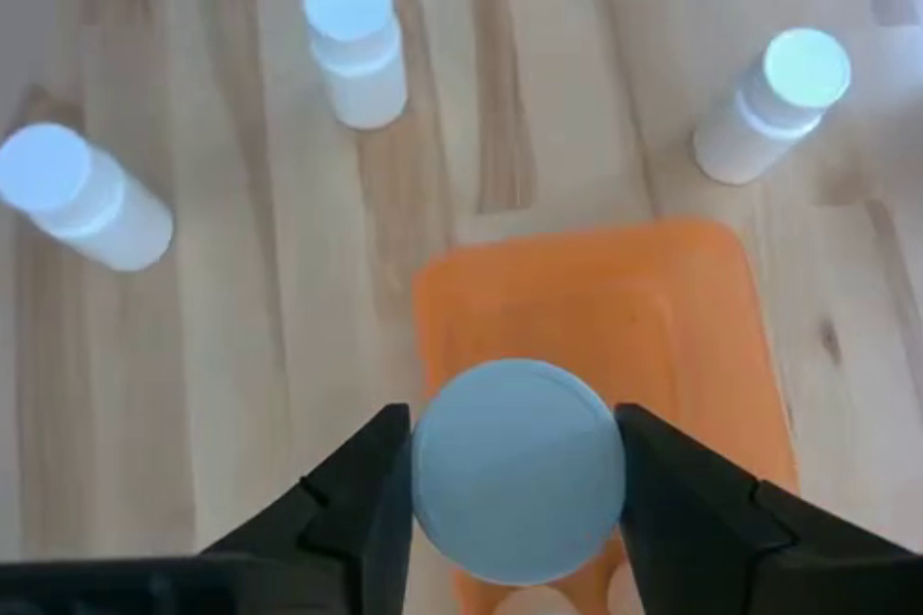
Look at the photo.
**Question:** As a diptych made by cutting this image in two, which panel omits the bottle at (60, 179), left or right?
A) left
B) right
**Answer:** B)

**Question:** If you're looking at the bottle at (60, 179) in the image and want to look at the round cap at (518, 456) next, which way do you shift your gaze, left or right?
A) right
B) left
**Answer:** A)

**Question:** Which half of the picture (left or right) would you mask so that the part of the orange basket at (618, 302) disappears?
A) right
B) left
**Answer:** A)

**Question:** If someone wrongly assumed the bottle at (60, 179) and the round cap at (518, 456) were equally far from the camera, would they underestimate or overestimate how big the bottle at (60, 179) is compared with the round cap at (518, 456)?
A) overestimate
B) underestimate
**Answer:** B)

**Question:** Would the bottle at (60, 179) lead if the bottle at (60, 179) and the round cap at (518, 456) got reeled in toward the camera together?
A) yes
B) no
**Answer:** B)

